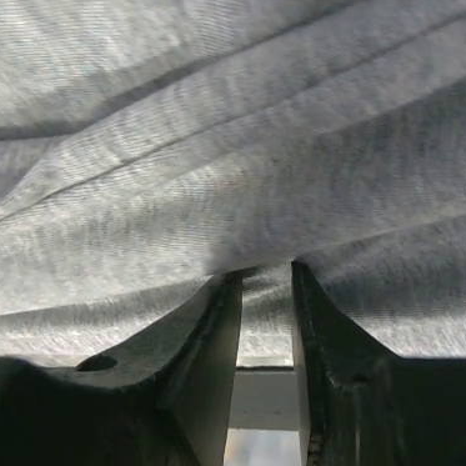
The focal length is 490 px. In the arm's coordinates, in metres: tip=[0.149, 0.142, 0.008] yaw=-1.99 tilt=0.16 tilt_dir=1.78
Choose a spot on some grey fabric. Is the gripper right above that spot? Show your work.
Grey fabric: pixel (128, 106)
Where the gripper would land: (266, 274)
Gap right in the image: about -0.025 m
Gap up in the image: about 0.064 m
Image right, in the arm's axes = (cos(yaw), sin(yaw)) = (cos(-1.99), sin(-1.99)) = (-0.407, -0.913)
Image up, in the arm's axes = (-sin(yaw), cos(yaw)) = (0.913, -0.407)
Move = gap right * image right + gap up * image up = -0.025 * (-0.407, -0.913) + 0.064 * (0.913, -0.407) = (0.069, -0.003) m
New position = tip + move = (0.149, 0.142) + (0.069, -0.003) = (0.218, 0.139) m
Length of the move = sqrt(0.069^2 + (-0.003)^2) = 0.069 m
Lined up (within 0.02 m)? 0.069 >= 0.02, so no
